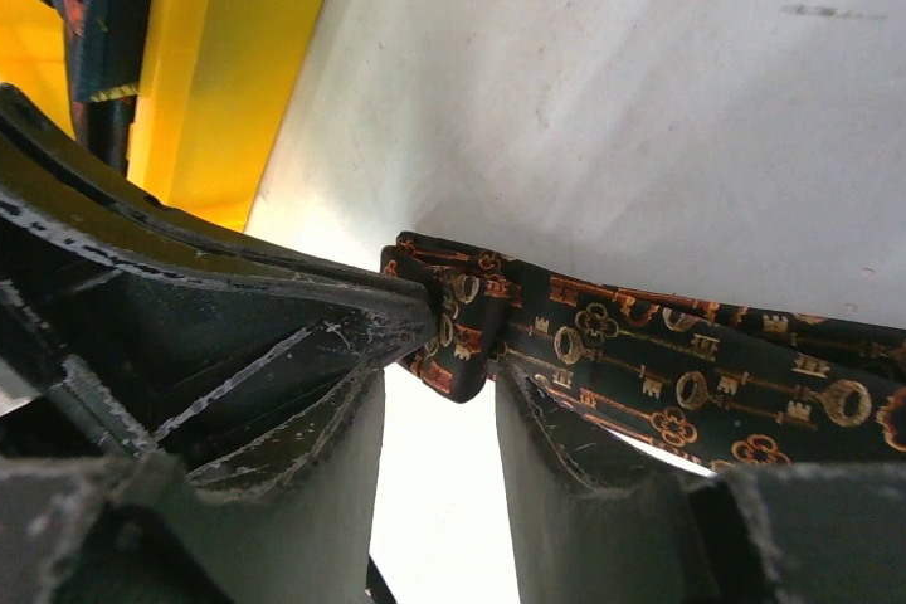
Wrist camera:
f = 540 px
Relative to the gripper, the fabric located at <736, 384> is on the right.
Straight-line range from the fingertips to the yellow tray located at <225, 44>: 0.13 metres.
